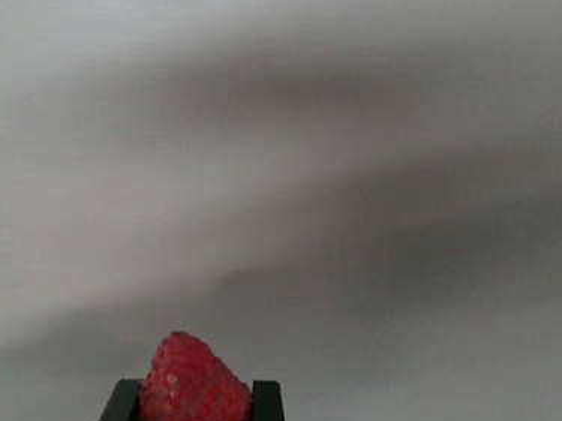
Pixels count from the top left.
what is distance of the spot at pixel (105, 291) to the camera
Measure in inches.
8.1 in

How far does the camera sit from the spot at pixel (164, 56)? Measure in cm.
17.8 cm

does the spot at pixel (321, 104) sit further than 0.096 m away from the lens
yes

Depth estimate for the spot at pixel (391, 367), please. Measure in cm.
22.4 cm

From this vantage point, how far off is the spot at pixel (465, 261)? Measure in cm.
21.0 cm

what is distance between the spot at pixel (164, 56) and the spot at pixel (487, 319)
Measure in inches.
5.8 in

